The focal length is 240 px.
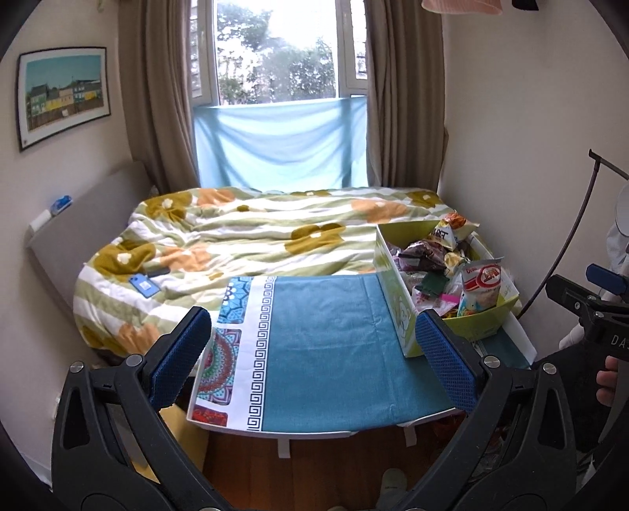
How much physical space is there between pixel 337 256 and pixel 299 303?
0.443 metres

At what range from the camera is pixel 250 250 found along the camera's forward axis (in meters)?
1.102

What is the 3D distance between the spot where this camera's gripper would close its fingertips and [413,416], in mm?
378

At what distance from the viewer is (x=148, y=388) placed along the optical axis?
0.199 ft

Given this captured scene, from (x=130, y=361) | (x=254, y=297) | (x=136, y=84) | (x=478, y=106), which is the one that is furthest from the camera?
(x=136, y=84)

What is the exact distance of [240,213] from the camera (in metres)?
1.315

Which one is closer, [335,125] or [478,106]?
[478,106]

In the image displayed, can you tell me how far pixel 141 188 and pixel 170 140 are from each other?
0.382 m

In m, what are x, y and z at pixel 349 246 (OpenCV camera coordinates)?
(0.154, 0.023, 1.057)

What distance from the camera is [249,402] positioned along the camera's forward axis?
14.58 inches

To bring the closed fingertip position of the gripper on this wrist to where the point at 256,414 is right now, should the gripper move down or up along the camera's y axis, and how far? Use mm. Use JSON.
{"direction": "down", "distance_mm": 282}

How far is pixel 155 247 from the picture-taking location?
99.8 cm

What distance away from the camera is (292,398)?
0.381 meters

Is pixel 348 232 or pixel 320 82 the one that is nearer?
pixel 348 232

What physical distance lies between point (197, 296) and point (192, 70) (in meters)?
1.566

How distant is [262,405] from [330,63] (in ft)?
5.906

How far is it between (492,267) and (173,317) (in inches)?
39.39

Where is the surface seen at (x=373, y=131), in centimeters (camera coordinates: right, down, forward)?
(36.3, -67.4, 136.3)

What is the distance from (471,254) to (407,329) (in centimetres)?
31.5

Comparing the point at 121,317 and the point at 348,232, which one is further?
the point at 348,232

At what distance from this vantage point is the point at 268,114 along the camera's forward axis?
4.842 ft

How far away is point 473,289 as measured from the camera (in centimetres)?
36.9

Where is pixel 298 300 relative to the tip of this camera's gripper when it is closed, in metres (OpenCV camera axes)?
(-0.041, 0.115, 0.467)

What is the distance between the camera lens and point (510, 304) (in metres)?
0.370

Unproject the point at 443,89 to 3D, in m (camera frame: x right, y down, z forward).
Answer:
(0.823, -0.966, 1.166)

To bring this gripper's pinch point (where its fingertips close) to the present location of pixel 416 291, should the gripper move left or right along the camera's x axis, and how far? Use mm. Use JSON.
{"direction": "right", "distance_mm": 210}

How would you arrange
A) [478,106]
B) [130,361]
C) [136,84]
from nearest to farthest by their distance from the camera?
[130,361]
[478,106]
[136,84]
